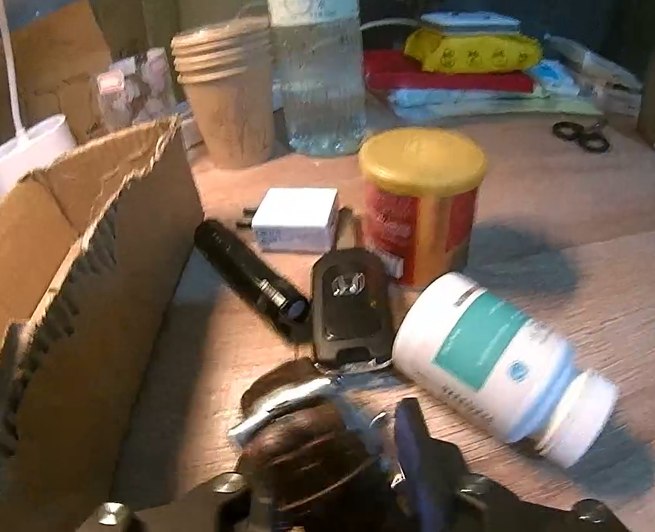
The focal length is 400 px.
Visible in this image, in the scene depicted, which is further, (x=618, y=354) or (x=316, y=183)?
(x=316, y=183)

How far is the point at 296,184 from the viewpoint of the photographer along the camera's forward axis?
0.276 metres

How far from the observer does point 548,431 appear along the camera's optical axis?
100mm

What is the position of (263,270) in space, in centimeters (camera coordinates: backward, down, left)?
(-18.4, 0.2, 3.0)

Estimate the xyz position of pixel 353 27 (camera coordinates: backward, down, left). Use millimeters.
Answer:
(-240, -168, -16)

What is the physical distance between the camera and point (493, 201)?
0.240 m

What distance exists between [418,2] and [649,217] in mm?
394

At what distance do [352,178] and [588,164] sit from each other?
203mm

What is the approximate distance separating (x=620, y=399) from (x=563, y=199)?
0.156 meters

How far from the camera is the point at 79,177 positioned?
0.726 feet

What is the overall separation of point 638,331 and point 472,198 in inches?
4.43

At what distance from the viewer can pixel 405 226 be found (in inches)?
6.59

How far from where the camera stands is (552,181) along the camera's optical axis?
0.840 feet

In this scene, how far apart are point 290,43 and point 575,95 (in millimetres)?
345

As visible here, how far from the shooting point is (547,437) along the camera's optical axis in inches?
3.93

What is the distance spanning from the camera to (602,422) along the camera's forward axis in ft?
0.298

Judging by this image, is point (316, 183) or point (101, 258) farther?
point (316, 183)

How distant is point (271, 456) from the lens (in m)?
0.090

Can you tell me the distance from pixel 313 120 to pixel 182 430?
23.2cm

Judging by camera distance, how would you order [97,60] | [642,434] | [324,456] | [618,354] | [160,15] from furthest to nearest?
[160,15]
[97,60]
[618,354]
[642,434]
[324,456]

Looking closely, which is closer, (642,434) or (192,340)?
(642,434)

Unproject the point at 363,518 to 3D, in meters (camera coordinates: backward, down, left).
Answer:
(-0.084, 0.063, -0.008)

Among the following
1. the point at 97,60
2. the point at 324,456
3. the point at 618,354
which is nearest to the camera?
the point at 324,456
